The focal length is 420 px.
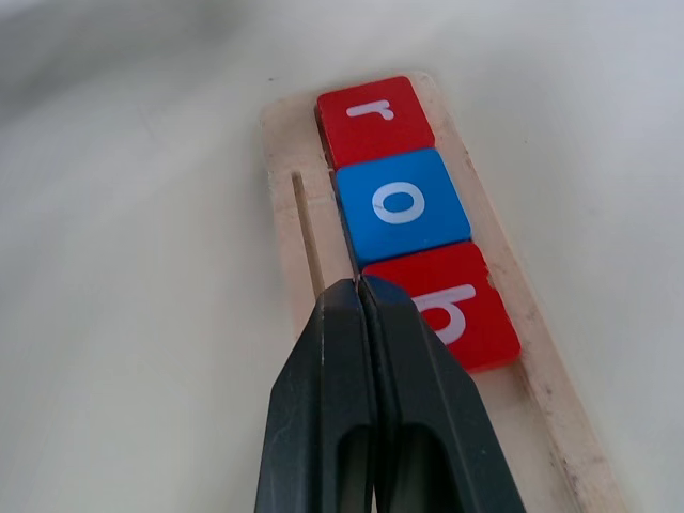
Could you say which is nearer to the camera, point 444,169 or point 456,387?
point 456,387

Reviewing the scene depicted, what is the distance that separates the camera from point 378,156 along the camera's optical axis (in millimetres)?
125

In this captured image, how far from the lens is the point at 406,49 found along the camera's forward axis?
164mm

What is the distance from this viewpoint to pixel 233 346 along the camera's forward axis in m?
0.120

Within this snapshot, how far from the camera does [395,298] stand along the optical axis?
8.2 cm

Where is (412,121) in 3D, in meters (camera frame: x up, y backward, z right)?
(0.042, -0.131, 0.024)

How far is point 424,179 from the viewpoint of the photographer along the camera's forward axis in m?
0.119

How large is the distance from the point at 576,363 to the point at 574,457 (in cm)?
2.5

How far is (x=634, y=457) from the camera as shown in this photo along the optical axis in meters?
0.096

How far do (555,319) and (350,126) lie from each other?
3.22 inches

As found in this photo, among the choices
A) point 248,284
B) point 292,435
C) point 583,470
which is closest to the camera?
point 292,435

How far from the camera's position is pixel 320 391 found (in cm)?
6.1

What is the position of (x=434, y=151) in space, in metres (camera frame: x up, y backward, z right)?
(0.031, -0.124, 0.029)

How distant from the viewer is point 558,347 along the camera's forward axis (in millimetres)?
108

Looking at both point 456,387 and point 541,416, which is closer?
point 456,387

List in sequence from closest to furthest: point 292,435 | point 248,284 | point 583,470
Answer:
1. point 292,435
2. point 583,470
3. point 248,284

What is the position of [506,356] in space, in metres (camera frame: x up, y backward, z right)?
(-0.022, -0.094, 0.038)

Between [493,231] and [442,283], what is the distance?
28mm

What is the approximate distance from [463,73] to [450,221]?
0.077 m

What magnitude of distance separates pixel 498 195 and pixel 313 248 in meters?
0.061

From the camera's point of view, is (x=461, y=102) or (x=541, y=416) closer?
(x=541, y=416)

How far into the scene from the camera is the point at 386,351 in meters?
0.067

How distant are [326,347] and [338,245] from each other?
0.189ft
